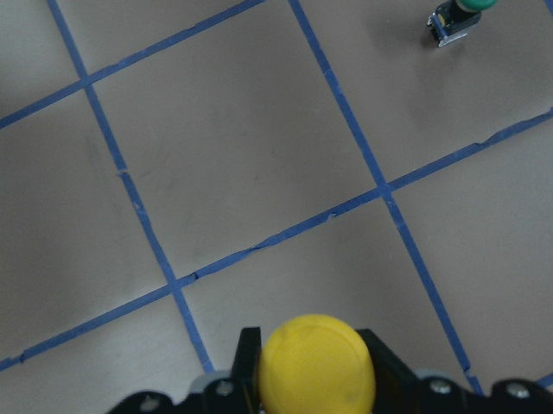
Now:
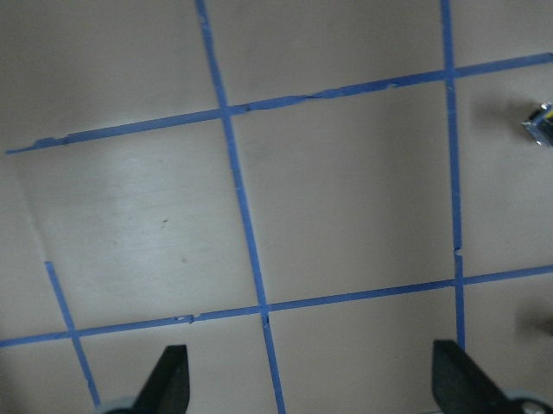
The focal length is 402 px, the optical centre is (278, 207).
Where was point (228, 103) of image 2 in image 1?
[176, 277]
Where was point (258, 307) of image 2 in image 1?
out of view
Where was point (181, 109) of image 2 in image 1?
[131, 294]
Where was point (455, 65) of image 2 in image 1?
[387, 180]
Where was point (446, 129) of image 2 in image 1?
[403, 243]
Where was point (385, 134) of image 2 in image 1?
[343, 264]
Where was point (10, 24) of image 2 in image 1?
out of view
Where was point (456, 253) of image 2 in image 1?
[473, 375]
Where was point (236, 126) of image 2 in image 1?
[188, 297]
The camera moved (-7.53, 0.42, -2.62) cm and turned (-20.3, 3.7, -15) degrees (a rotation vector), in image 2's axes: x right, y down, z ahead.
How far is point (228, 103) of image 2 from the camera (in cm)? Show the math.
Match in image 1: (176, 277)
Lens distortion: small
Corrected for the turn = (176, 277) rotated by (20.3, -3.7, 15) degrees = (150, 101)
Shift in x = 150 − 228 = -78 px
Pixels from centre = 150 − 278 = -128 px
Depth = (focal length × move right − pixels from centre × move ahead) / shift = (402 × (-7.53) − (-128) × (-2.62)) / (-78) = (-3027.06 − 335.36) / (-78) = -3362.42 / (-78) = 43.1 cm
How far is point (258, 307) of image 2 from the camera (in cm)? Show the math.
Match in image 1: out of view, so can't triangulate
Depth ≈ 49.9 cm
